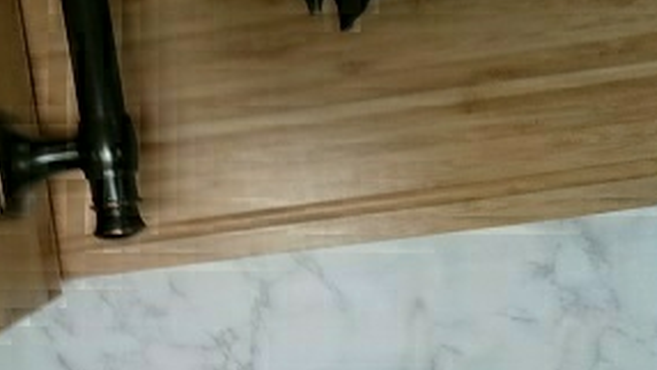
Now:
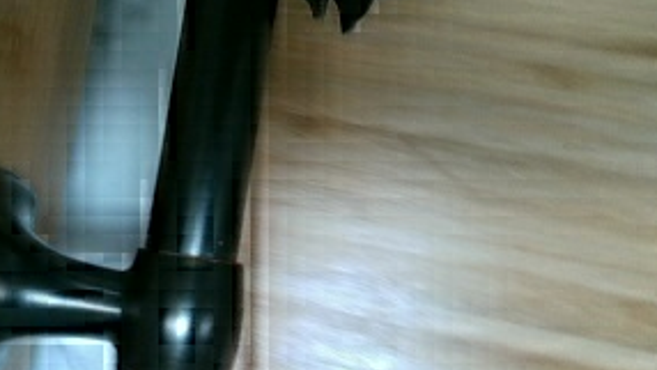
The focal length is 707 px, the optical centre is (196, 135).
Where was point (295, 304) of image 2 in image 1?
hidden
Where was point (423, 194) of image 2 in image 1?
hidden
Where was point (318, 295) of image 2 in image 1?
hidden
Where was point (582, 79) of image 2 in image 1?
out of view
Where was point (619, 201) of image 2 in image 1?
[183, 48]
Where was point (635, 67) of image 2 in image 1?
out of view
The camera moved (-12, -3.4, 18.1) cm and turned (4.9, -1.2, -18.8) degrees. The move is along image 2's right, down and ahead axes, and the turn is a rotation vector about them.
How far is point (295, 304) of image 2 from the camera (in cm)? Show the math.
Same point in image 1: hidden, so can't triangulate
Depth by eye: about 23.6 cm
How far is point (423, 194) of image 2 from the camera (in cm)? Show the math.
Same point in image 1: hidden, so can't triangulate
Depth by eye: about 23.5 cm
